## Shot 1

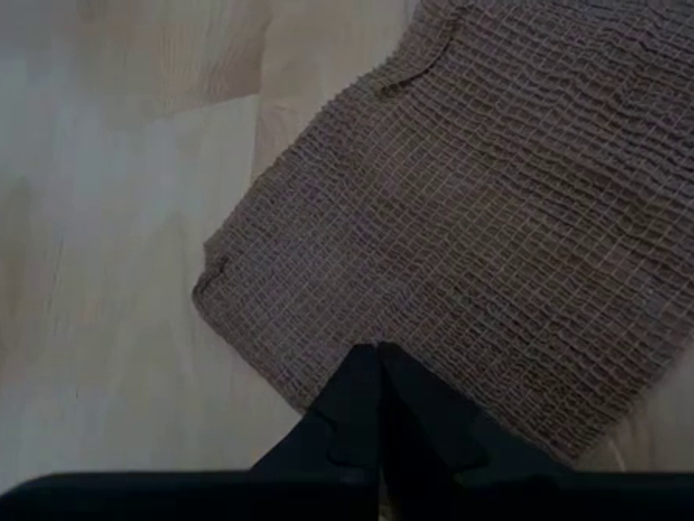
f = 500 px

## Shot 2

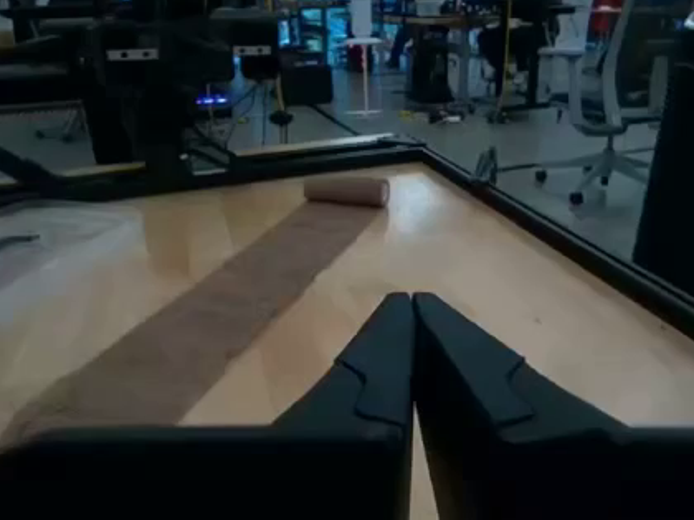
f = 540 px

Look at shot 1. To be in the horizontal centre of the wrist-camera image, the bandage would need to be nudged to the left.
